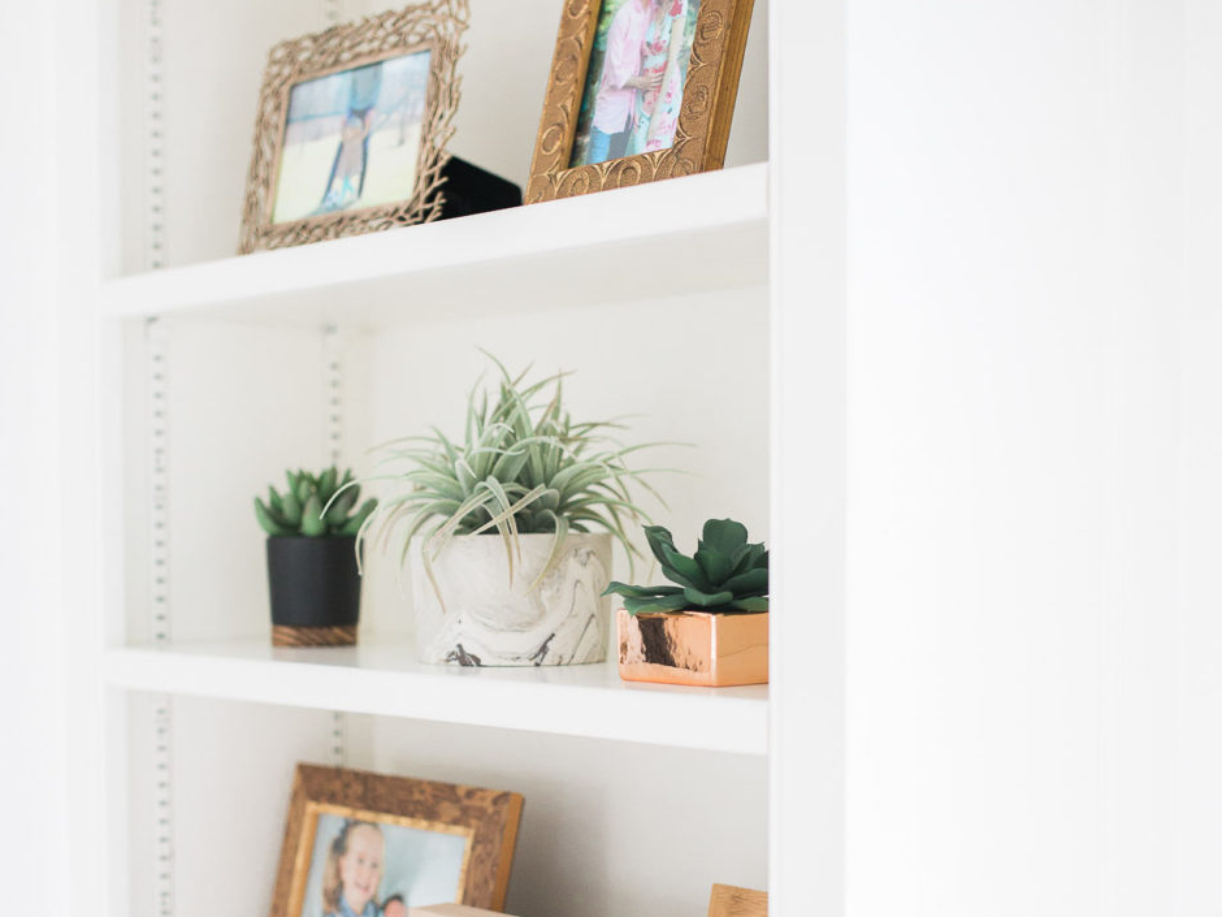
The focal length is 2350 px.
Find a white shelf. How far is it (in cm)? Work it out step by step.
Position in the image: (486, 260)
Opposite edges: (100, 305), (762, 228)
Apparent span = √((762 - 100)² + (305 - 228)²) = 666 px
Real span ≈ 43.1 cm
Distance = focal length × real span / apparent span = 2350 × 43.1 / 666 = 152.1 cm
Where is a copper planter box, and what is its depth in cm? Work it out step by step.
Position in the image: (694, 648)
Opposite edges: (622, 647), (767, 651)
Apparent span = √((767 - 622)² + (651 - 647)²) = 145 px
Real span ≈ 8.7 cm
Distance = focal length × real span / apparent span = 2350 × 8.7 / 145 = 141.0 cm
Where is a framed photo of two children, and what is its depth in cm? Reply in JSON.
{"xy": [371, 898], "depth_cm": 179.5}
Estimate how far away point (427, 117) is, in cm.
161.2
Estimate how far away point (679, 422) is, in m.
1.682
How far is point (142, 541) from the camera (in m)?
1.807
